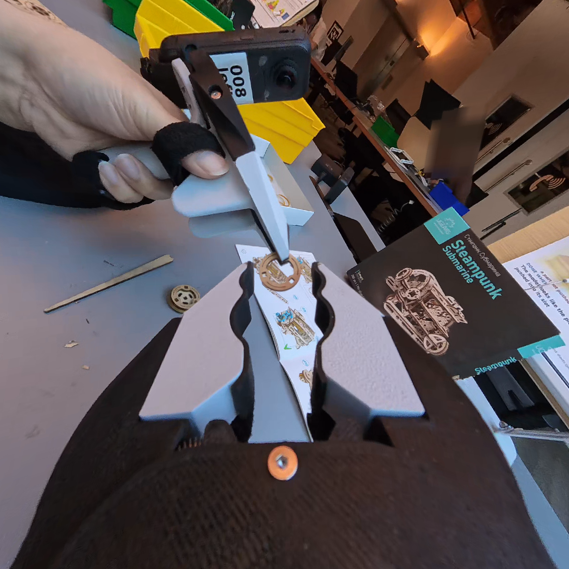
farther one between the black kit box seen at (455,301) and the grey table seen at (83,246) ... The black kit box.
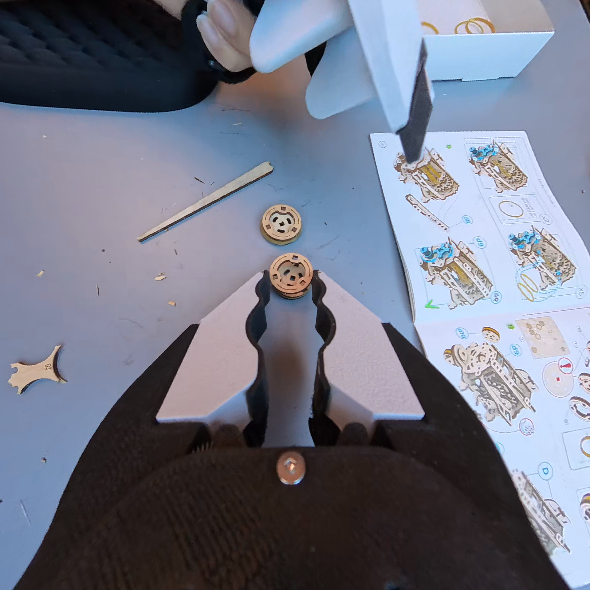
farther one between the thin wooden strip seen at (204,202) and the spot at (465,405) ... The thin wooden strip seen at (204,202).
